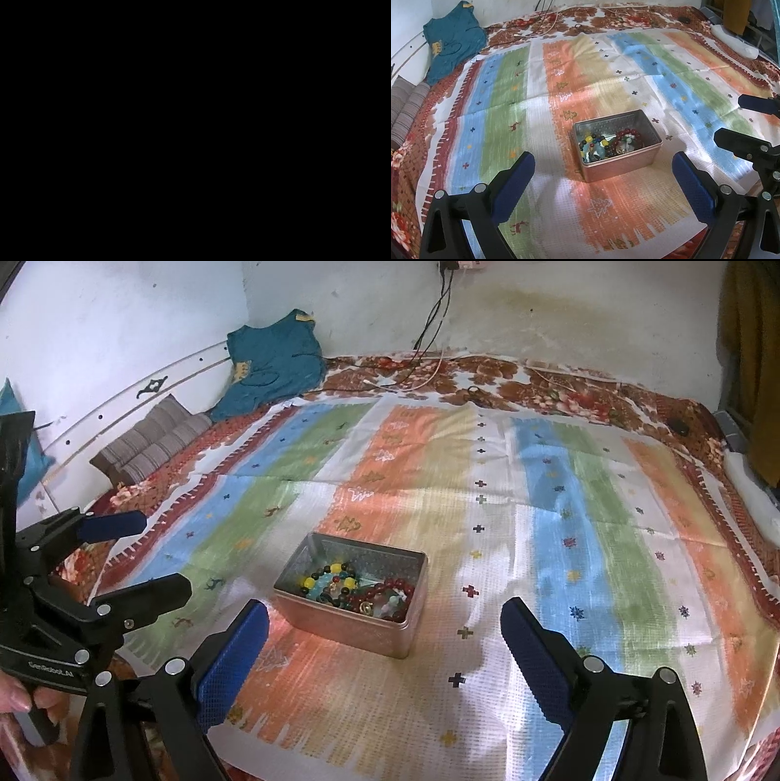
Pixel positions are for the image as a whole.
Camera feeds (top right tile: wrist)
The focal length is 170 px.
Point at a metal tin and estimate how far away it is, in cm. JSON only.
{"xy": [622, 164], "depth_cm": 27.2}
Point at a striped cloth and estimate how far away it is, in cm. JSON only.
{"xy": [511, 101], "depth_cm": 42.9}
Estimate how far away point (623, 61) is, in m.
0.59
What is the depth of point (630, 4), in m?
1.04
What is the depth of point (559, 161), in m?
0.31
